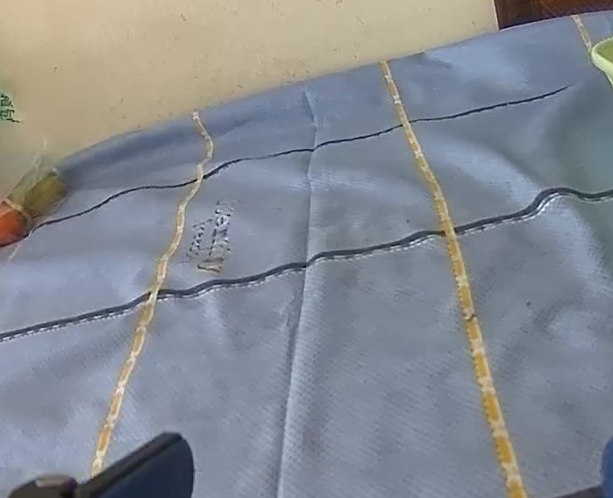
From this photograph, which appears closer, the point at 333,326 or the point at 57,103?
the point at 333,326

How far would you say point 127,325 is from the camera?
0.327 metres

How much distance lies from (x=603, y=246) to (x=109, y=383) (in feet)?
0.762

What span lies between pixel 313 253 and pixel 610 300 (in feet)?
0.496

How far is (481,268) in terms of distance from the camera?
0.278 m

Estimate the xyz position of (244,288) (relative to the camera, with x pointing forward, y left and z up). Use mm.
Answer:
(324, 31, -20)

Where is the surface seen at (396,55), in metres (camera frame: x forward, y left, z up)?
(0.532, -0.073, 0.164)

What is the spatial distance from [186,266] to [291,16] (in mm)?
259

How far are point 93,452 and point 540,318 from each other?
19.1 centimetres

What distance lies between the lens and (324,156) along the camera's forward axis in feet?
1.439

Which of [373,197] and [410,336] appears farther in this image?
[373,197]

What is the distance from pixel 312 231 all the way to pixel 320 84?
0.679 ft

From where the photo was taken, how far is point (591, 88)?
41.2cm

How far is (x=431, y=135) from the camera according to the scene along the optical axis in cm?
41.2

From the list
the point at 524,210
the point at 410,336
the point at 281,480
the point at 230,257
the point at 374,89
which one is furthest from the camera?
the point at 374,89

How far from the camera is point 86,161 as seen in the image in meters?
0.565

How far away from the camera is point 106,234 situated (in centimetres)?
44.2

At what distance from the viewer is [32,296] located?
1.291 feet

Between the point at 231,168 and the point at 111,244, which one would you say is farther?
the point at 231,168

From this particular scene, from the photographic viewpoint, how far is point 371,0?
1.665 feet

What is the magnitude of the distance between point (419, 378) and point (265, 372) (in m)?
0.066

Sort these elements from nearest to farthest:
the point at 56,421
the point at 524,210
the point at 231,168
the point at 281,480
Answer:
the point at 281,480, the point at 56,421, the point at 524,210, the point at 231,168

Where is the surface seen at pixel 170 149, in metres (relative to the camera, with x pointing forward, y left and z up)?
(0.543, 0.116, 0.084)
